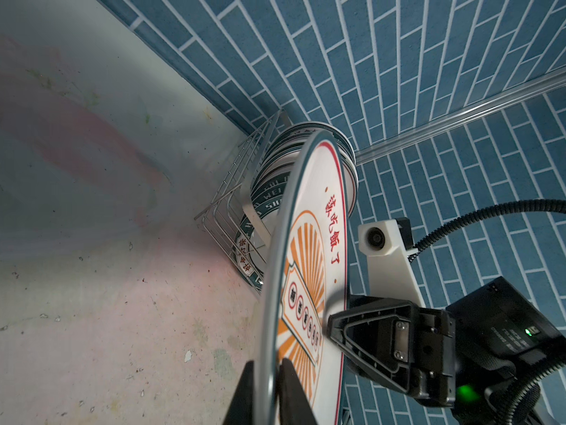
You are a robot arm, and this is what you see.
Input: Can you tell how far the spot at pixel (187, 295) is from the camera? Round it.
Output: 29 cm
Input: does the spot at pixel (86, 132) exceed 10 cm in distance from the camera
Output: Yes
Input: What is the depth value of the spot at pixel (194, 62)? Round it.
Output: 43 cm
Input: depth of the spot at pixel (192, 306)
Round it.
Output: 29 cm
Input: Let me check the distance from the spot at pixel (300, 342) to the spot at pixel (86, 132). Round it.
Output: 28 cm
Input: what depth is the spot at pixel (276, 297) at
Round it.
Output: 7 cm
